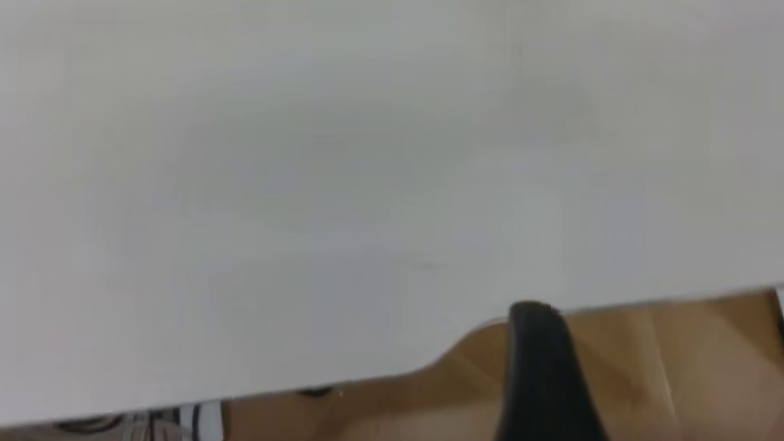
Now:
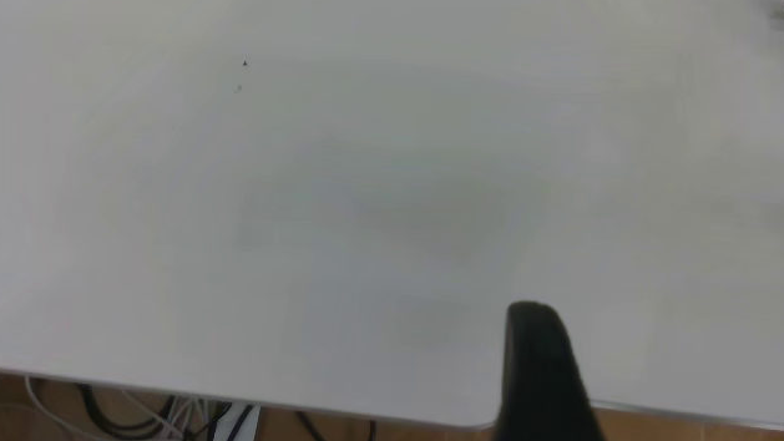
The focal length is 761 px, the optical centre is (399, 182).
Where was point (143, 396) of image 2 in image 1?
hidden
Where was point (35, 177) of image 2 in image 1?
out of view
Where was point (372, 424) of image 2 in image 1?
hidden
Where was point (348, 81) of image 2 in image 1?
[213, 45]
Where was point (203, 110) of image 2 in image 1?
[62, 111]
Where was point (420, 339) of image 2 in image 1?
[349, 299]
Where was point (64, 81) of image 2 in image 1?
out of view
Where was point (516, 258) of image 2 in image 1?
[428, 194]
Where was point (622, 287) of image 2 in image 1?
[536, 197]
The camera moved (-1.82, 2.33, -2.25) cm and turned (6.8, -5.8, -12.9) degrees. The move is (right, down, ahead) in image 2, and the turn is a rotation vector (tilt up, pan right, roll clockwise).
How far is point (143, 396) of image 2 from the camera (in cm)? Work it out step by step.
Match in image 1: hidden, so can't triangulate
Depth ≈ 139.2 cm
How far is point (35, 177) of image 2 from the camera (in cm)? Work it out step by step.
Match in image 1: out of view, so can't triangulate
Depth ≈ 51.6 cm
